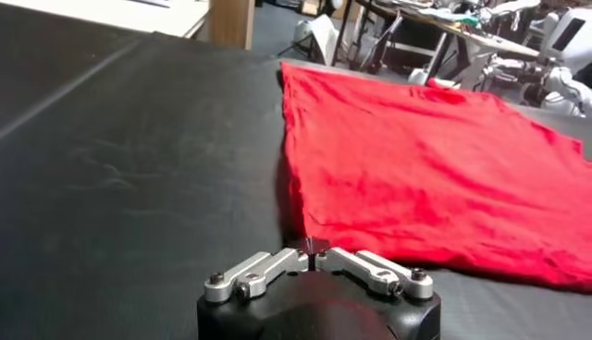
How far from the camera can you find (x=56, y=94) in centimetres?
32.3

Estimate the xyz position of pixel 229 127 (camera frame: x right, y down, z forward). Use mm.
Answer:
(-75, -48, 341)

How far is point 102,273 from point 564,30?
2273mm

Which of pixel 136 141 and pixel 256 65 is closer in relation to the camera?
pixel 136 141

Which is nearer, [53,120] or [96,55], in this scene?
[53,120]

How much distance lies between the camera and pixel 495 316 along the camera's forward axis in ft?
0.698

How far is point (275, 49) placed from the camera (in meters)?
3.336

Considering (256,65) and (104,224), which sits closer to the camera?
(104,224)

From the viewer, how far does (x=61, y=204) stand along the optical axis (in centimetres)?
21.1

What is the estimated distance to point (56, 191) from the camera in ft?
0.717

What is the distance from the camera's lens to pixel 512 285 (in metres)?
0.239

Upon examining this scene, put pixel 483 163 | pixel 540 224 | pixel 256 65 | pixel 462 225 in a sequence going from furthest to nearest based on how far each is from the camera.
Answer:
pixel 256 65
pixel 483 163
pixel 540 224
pixel 462 225

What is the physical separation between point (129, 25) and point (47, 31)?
153 mm

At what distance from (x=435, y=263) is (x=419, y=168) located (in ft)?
0.468

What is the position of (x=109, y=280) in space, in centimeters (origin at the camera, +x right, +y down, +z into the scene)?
(-10.9, 6.4, 17.6)

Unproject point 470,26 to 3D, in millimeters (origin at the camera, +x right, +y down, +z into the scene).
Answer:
(951, -792, 1649)

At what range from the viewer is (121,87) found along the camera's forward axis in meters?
0.364

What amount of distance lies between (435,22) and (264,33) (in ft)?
8.264

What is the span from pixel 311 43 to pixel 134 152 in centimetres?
333.6

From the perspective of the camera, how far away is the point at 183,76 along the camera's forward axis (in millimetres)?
425

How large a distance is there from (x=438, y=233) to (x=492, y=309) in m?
0.067

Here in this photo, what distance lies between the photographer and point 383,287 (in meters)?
0.155

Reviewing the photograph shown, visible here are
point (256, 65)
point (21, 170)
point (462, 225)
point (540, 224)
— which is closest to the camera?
point (21, 170)
